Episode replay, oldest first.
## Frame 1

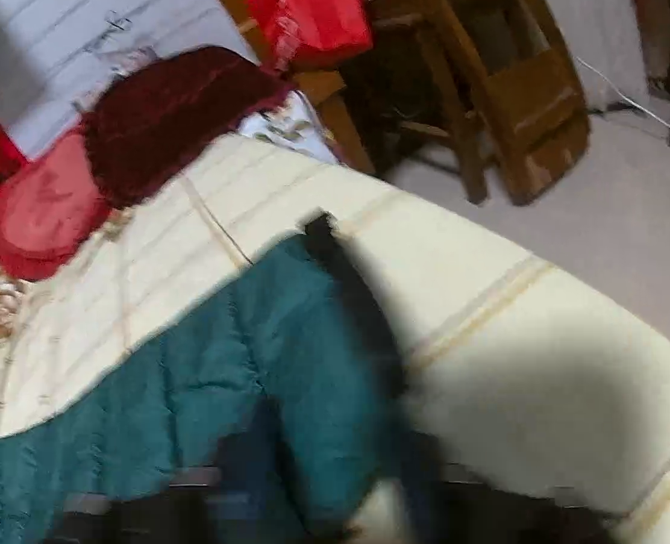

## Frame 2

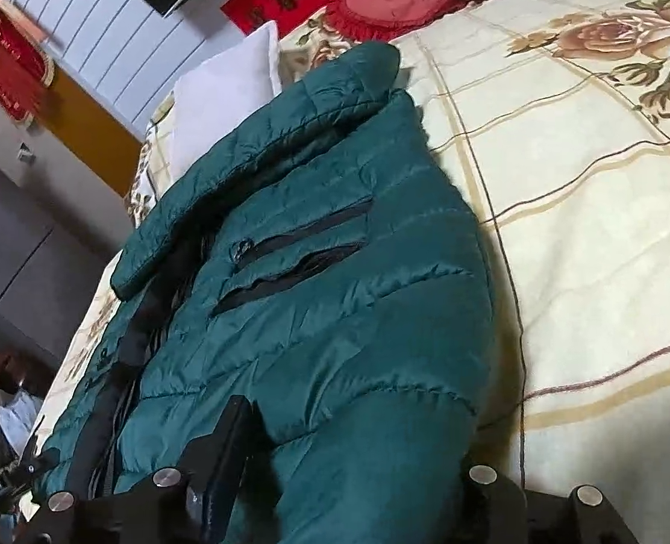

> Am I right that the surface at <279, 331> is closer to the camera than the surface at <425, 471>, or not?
Nope.
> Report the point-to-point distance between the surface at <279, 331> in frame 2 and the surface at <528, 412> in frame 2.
About 9.9 centimetres.
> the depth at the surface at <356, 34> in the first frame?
About 60.7 centimetres.
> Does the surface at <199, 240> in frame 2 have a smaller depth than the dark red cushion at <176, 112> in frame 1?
Yep.
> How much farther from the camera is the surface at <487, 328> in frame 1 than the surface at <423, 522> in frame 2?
7.8 centimetres.
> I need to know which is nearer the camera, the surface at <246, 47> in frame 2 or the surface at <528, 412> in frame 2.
The surface at <528, 412> in frame 2.
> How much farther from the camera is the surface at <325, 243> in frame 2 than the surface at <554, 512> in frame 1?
13.1 centimetres.
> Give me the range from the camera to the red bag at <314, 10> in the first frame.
About 60.6 centimetres.
